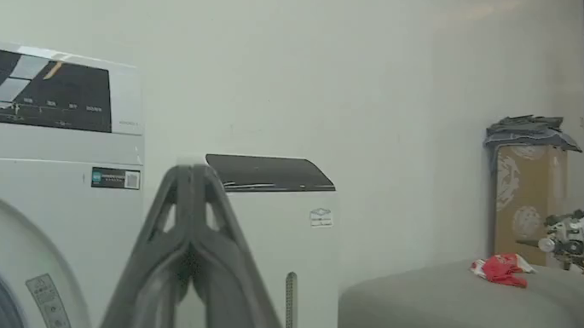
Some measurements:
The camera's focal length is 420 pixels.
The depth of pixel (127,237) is 0.50 meters.
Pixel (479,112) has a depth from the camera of 2.26 meters.
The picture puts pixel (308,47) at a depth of 1.42 meters.
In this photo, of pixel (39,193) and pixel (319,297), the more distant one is pixel (319,297).
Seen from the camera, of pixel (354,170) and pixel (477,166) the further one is pixel (477,166).
